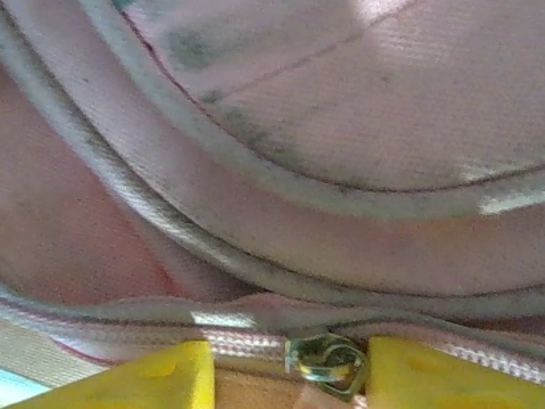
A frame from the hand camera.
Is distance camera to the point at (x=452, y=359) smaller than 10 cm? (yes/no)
yes
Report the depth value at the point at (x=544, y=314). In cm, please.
approximately 8.6 cm
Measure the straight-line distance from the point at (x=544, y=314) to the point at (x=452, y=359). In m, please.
approximately 0.019 m
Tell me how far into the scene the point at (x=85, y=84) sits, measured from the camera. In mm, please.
approximately 87 mm
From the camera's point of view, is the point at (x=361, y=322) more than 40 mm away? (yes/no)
yes
